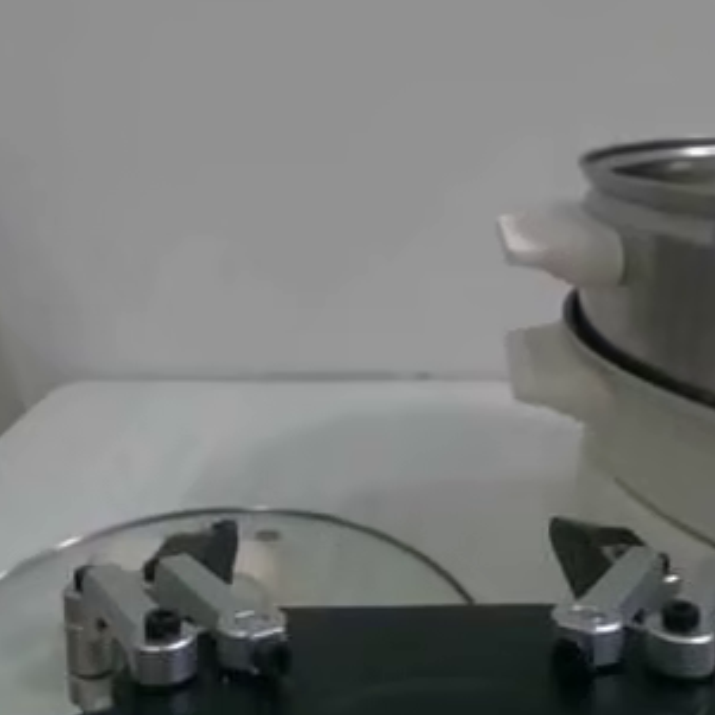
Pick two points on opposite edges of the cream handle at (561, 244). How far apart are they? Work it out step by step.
True size ≈ 4.7 cm
Edges: (502, 244), (621, 244)
Size in the image = 621 - 502 = 119 px
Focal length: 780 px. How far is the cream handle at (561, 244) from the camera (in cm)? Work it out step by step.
Depth = focal length × true size / size in the image = 780 × 4.7 / 119 = 30.8 cm
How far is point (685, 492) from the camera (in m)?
0.298
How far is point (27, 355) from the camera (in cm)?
71.8
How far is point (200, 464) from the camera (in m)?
0.556
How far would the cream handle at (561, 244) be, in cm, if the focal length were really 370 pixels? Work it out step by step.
Depth = focal length × true size / size in the image = 370 × 4.7 / 119 = 14.6 cm
